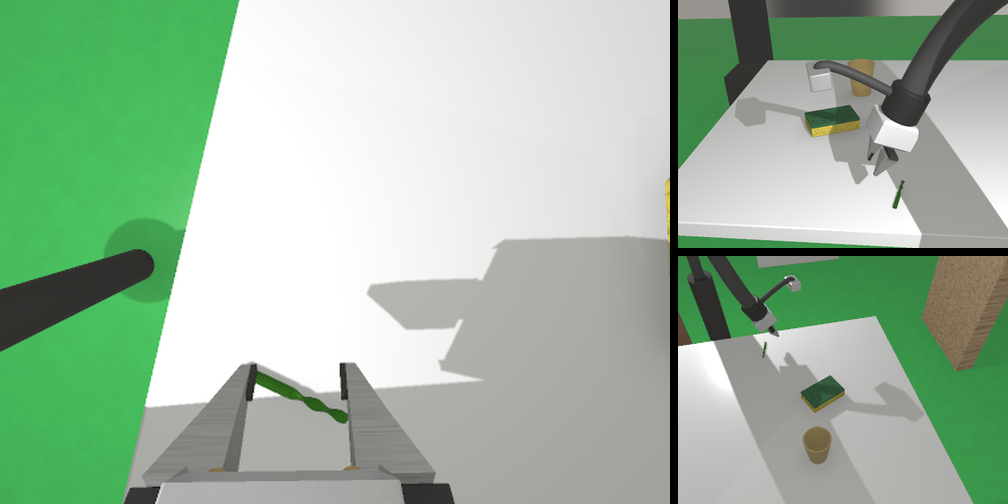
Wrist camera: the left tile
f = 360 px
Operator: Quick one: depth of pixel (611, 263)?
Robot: 21.7 centimeters
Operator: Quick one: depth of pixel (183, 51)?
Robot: 91.5 centimeters
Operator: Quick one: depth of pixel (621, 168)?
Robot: 20.8 centimeters
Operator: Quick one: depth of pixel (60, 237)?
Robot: 96.4 centimeters
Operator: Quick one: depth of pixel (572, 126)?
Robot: 20.3 centimeters
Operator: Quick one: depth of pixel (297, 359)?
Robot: 21.1 centimeters
